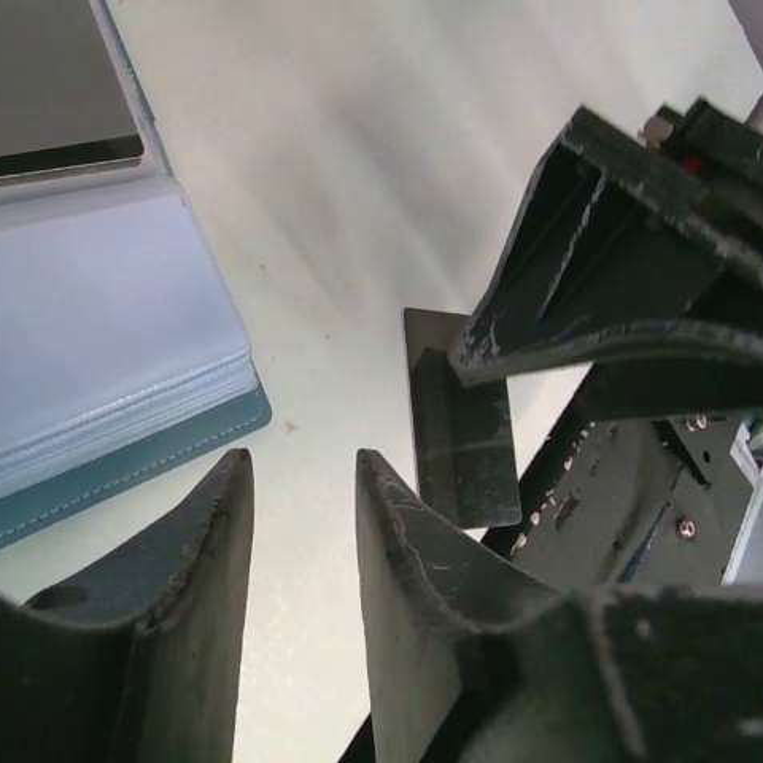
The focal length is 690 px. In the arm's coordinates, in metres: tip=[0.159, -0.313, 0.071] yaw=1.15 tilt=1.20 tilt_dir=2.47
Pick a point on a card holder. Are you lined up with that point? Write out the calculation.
Card holder: at (220, 412)
Spot straight below the gripper: (186, 488)
Gap right in the picture ≈ 0.006 m
Gap up in the picture ≈ 0.023 m
Picture right, in the arm's axes = (cos(yaw), sin(yaw)) = (cos(1.15), sin(1.15)) = (0.408, 0.913)
Picture up, in the arm's axes = (-sin(yaw), cos(yaw)) = (-0.913, 0.408)
Move = gap right × picture right + gap up × picture up = 0.006 × (0.408, 0.913) + 0.023 × (-0.913, 0.408) = (-0.019, 0.015) m
Goal = tip + move = (0.159, -0.313) + (-0.019, 0.015) = (0.140, -0.298) m
Distance to move = √((-0.019)² + 0.015²) = 0.024 m
Lined up (within 0.02 m)? 0.024 ≥ 0.02, so no
